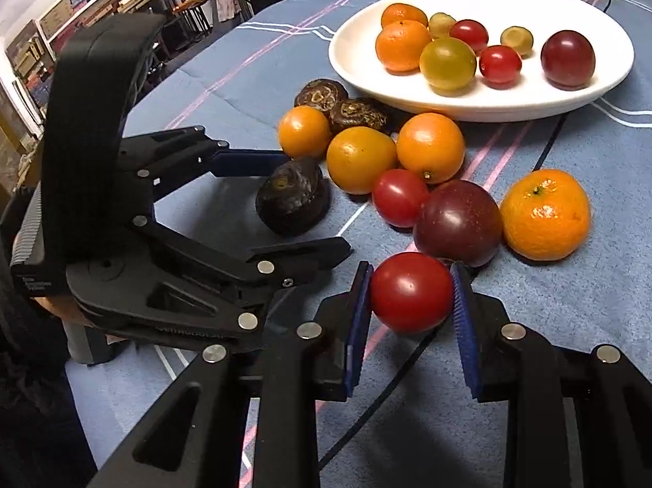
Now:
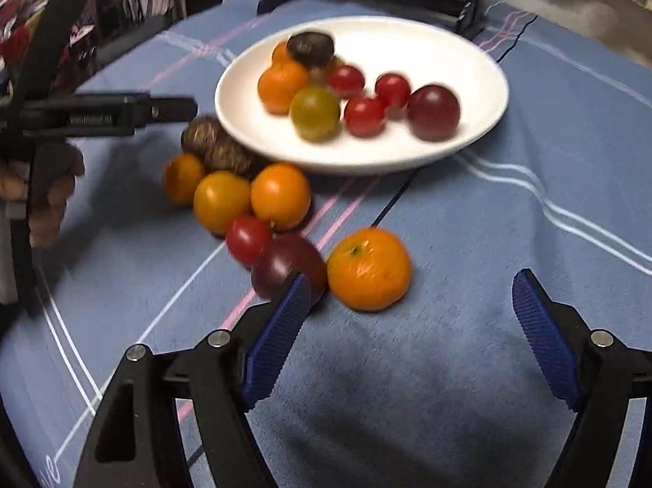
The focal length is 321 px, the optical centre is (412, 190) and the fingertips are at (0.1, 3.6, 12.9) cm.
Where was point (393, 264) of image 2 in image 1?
[579, 203]
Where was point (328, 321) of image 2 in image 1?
[503, 278]
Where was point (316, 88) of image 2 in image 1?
[445, 40]
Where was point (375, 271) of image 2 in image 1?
[563, 211]
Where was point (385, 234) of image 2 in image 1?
[563, 173]
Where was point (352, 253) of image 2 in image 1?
[534, 195]
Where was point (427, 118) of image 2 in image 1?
[565, 65]
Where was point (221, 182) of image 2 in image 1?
[360, 137]
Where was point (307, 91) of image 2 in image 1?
[436, 43]
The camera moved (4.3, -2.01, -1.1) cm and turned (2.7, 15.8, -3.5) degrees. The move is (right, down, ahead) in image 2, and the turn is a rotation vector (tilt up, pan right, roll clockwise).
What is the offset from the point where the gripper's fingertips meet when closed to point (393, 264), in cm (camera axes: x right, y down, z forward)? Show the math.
In image 1: (579, 203)
Lens distortion: too large to triangulate
Estimated depth ~ 14.9 cm
Right of the camera = (x - centre x) * depth / focal length = (393 - 412) * 14.9 / 321 = -0.9 cm
Down from the camera = (y - centre y) * depth / focal length = (264 - 190) * 14.9 / 321 = 3.4 cm
From the fingertips = (right, down, depth) - fingertips = (-0.9, 3.4, 14.9) - (0.1, 3.6, 12.9) = (-1.0, -0.2, 2.0) cm
Between the fingers? no
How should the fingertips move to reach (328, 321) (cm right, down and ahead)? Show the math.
In image 1: (503, 278)
Lens distortion: too large to triangulate
Estimated depth ~ 15.5 cm
Right of the camera ~ -4.4 cm
Down from the camera ~ 6.9 cm
From the fingertips = (right, down, depth) - fingertips = (-4.4, 6.9, 15.5) - (0.1, 3.6, 12.9) = (-4.5, 3.3, 2.6) cm
Between the fingers? no
